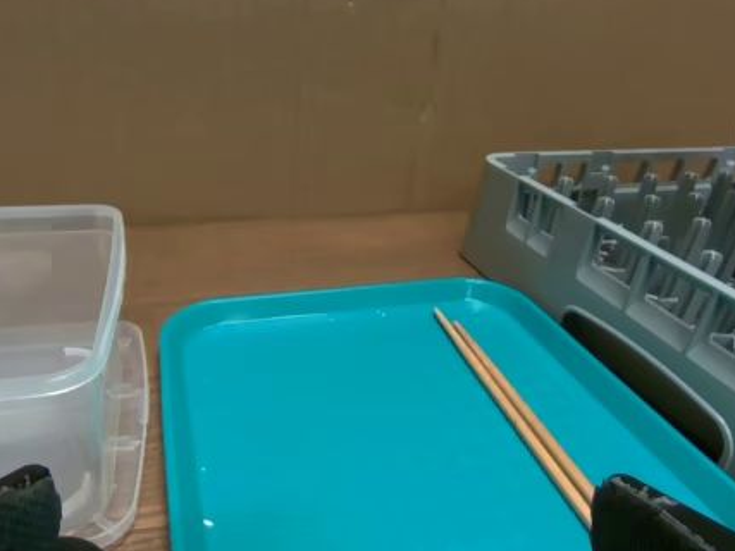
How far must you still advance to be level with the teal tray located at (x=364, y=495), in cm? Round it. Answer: Something like 16 centimetres.
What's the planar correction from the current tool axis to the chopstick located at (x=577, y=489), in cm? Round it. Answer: The alignment correction needed for the chopstick located at (x=577, y=489) in the tool frame is 14 centimetres to the right and 16 centimetres down.
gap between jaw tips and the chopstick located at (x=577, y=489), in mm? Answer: Distance is 269 millimetres.
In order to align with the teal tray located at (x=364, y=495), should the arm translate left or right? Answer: Right, as far as I can tell.
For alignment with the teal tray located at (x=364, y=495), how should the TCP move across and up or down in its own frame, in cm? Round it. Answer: It's 2 centimetres to the right and 16 centimetres down.
